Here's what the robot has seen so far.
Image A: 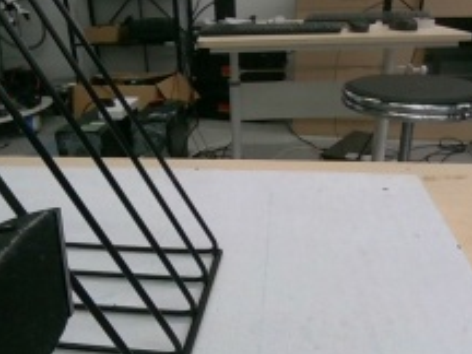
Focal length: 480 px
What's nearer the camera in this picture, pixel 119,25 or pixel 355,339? Going with pixel 355,339.
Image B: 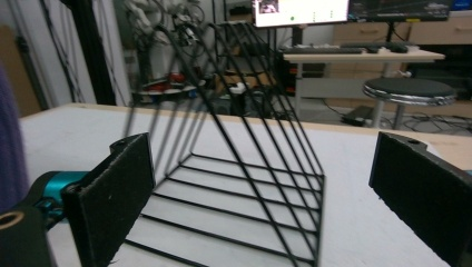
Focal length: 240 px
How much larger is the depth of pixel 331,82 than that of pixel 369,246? 155.9 cm, approximately.
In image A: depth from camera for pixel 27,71 321.1 cm.
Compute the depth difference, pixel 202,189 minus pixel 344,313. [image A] 15.5 cm more distance.
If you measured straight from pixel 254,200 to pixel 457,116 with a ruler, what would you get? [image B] They're about 265.1 cm apart.
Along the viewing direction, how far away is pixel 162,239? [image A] Estimated at 32.6 cm.
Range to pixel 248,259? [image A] Roughly 29.9 cm from the viewpoint.
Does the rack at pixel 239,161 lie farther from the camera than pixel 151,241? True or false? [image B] false
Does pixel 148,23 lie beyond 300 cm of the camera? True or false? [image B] false
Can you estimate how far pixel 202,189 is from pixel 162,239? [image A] Best guess: 8.6 cm.
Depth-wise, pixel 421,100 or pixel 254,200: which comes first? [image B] Going with pixel 254,200.
